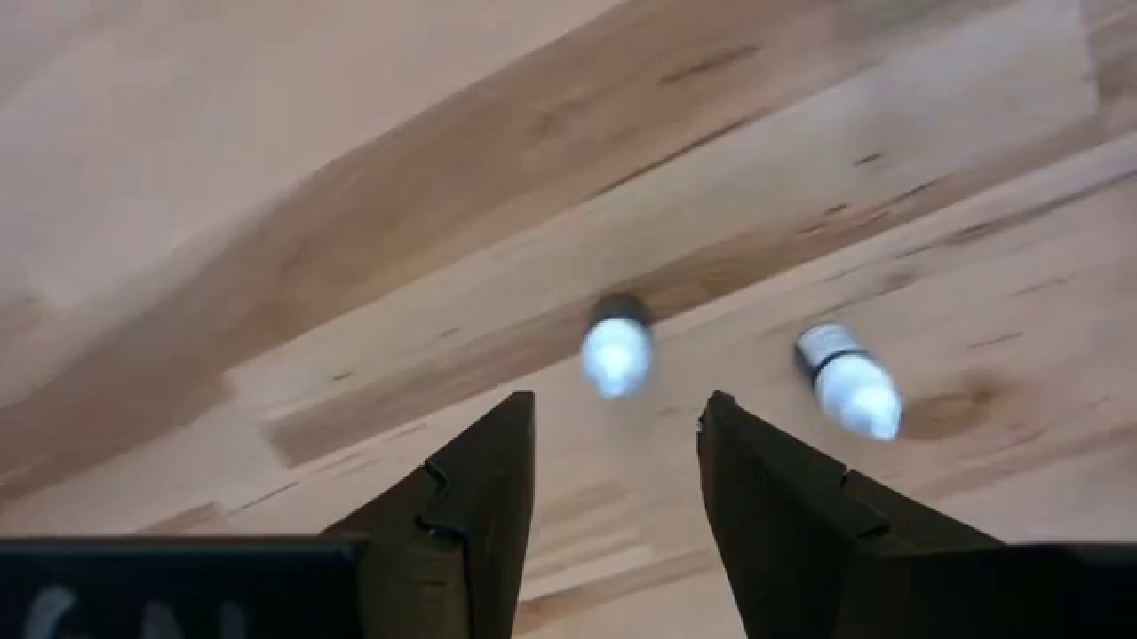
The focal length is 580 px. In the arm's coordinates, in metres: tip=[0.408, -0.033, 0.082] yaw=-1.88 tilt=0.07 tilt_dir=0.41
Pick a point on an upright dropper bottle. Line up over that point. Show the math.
Upright dropper bottle: pixel (615, 352)
Spot straight below the gripper: (620, 353)
Error right in the image ≈ -0.001 m
Error up in the image ≈ 0.000 m
Image right, in the arm's axes = (cos(yaw), sin(yaw)) = (cos(-1.88), sin(-1.88)) = (-0.304, -0.953)
Image up, in the arm's axes = (-sin(yaw), cos(yaw)) = (0.953, -0.304)
Move = error right * image right + error up * image up = -0.001 * (-0.304, -0.953) + 0.000 * (0.953, -0.304) = (0.000, 0.001) m
New position = tip + move = (0.408, -0.033) + (0.000, 0.001) = (0.408, -0.032) m
Length of the move = sqrt(0.000^2 + 0.001^2) = 0.001 m
Lined up to begin with (within 0.02 m)? 0.001 < 0.02, so yes
